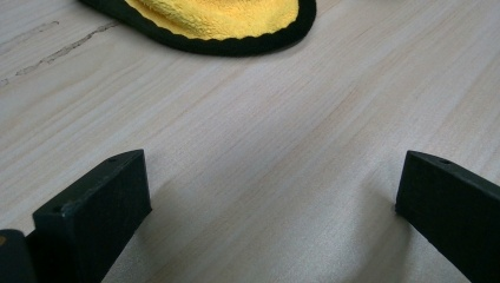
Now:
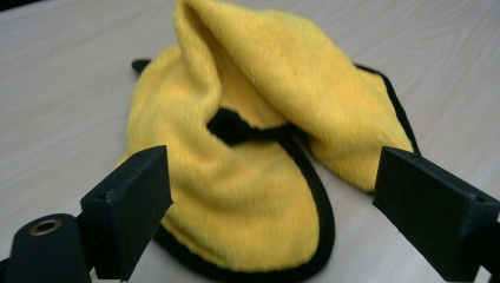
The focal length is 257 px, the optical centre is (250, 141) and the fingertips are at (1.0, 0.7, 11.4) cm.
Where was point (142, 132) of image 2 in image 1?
out of view
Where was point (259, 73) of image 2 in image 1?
out of view
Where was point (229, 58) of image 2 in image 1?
out of view
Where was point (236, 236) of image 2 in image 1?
[207, 12]
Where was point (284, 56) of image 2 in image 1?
out of view
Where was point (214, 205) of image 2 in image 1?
out of view
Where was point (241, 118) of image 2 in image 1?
out of view
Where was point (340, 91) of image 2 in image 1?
out of view
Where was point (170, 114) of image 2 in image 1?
out of view
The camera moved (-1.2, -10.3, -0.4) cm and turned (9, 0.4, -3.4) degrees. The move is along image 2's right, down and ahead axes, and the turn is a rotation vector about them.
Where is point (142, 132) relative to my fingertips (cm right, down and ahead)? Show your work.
In image 1: out of view, so can't triangulate
Depth ≈ 17.1 cm
Right of the camera = (x - centre x) × depth / focal length = (142 - 250) × 17.1 / 257 = -7.2 cm
Down from the camera = (y - centre y) × depth / focal length = (132 - 141) × 17.1 / 257 = -0.6 cm
Offset = (right, down, depth) - fingertips = (-7.2, -0.6, 17.1) - (1.0, 0.7, 11.4) = (-8.2, -1.3, 5.7) cm
Between the fingers? no
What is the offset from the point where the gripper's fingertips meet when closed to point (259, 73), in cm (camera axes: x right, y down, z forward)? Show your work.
In image 1: out of view, so can't triangulate
Depth ≈ 17.0 cm
Right of the camera = (x - centre x) × depth / focal length = (259 - 250) × 17.0 / 257 = 0.6 cm
Down from the camera = (y - centre y) × depth / focal length = (73 - 141) × 17.0 / 257 = -4.5 cm
Offset = (right, down, depth) - fingertips = (0.6, -4.5, 17.0) - (1.0, 0.7, 11.4) = (-0.4, -5.2, 5.6) cm
Between the fingers? no
